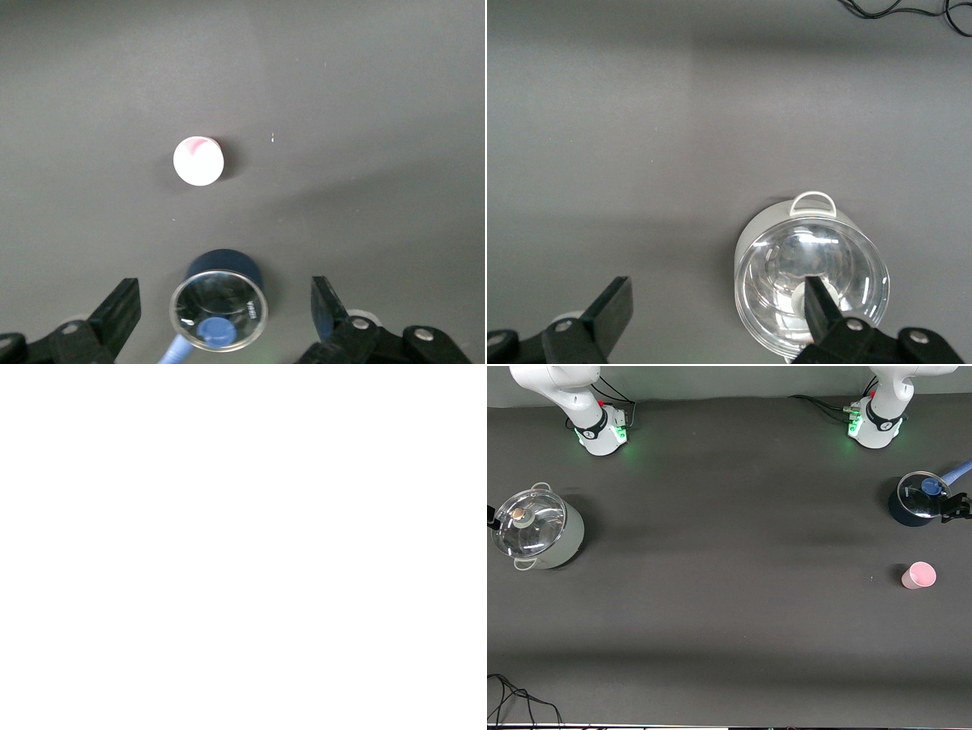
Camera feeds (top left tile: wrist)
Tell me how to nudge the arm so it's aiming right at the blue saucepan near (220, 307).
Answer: About 3.2 centimeters left and 18.0 centimeters down.
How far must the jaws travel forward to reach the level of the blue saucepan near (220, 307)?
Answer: 33.1 centimeters in the pointing direction.
